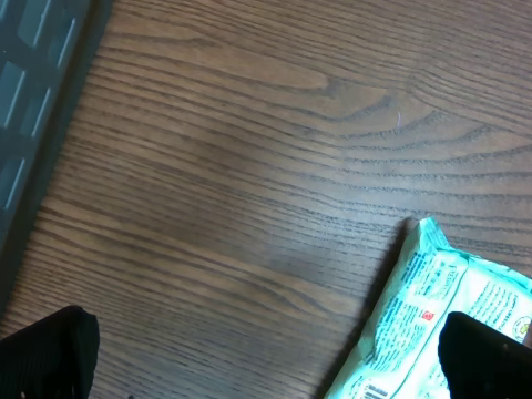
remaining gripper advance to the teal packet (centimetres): 7.4
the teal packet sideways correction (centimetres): 9.2 right
